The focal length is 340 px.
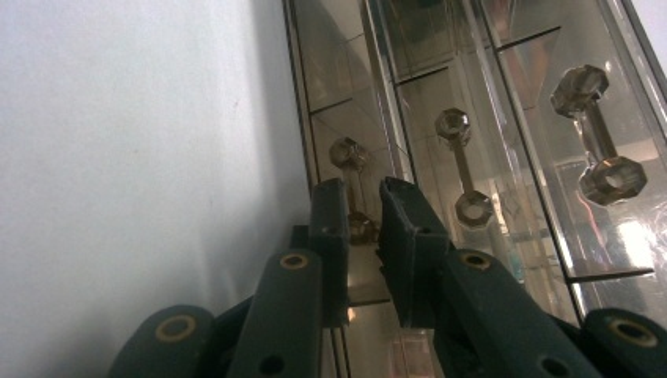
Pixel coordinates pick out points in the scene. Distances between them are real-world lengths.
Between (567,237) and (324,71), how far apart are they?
0.095 metres

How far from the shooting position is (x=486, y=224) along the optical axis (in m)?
0.099

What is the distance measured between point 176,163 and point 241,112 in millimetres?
31

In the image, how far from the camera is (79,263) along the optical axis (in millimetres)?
50

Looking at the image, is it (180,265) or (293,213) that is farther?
(293,213)

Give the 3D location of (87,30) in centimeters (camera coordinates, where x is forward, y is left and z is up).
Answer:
(6.0, 4.3, 2.8)

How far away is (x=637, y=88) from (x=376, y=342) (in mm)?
100

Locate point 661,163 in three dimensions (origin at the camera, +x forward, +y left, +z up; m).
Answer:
(0.084, -0.081, 0.006)

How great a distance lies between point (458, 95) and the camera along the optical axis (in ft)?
0.353

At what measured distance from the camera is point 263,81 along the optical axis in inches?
4.44

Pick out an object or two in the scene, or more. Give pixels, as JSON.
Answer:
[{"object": "clear dumbbell-shaped handle", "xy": [463, 166]}]

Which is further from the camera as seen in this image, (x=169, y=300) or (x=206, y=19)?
(x=206, y=19)

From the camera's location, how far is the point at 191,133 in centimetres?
7.7

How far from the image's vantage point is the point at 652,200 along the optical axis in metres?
0.084

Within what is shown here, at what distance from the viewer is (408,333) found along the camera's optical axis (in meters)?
0.103

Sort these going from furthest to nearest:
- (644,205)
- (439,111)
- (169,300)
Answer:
(439,111) → (644,205) → (169,300)

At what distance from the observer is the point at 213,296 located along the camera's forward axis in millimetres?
72

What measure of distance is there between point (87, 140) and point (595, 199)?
0.371 ft
